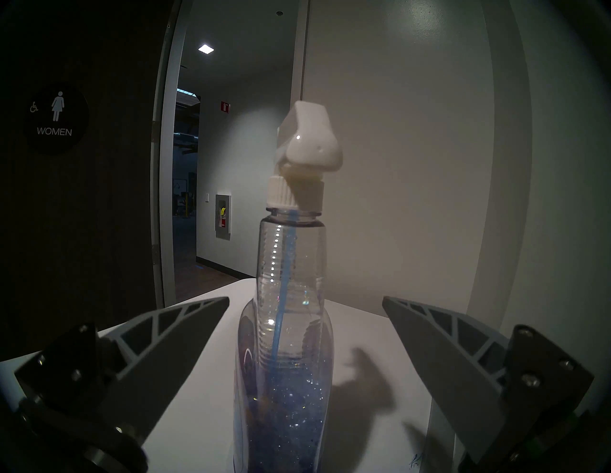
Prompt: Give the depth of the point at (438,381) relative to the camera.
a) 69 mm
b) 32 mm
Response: a)

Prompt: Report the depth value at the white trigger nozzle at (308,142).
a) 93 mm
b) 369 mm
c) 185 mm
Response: a)

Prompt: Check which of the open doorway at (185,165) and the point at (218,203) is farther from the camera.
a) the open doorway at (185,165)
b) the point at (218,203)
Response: a)

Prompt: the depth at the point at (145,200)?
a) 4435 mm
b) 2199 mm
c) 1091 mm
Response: c)

